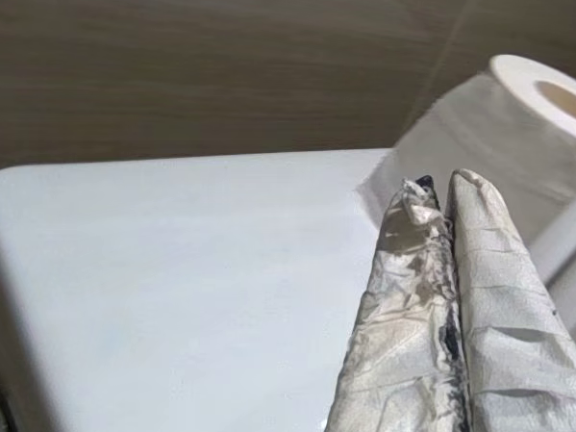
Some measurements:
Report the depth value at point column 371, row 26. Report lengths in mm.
I'd say 487 mm.
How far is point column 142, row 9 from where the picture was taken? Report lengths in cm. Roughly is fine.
The camera is 39 cm from point column 142, row 9.
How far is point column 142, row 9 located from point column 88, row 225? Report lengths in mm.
Around 168 mm, point to point.
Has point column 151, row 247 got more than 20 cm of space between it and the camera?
yes
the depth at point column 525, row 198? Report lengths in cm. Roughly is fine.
That's 33 cm.
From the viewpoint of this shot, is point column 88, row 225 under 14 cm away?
no
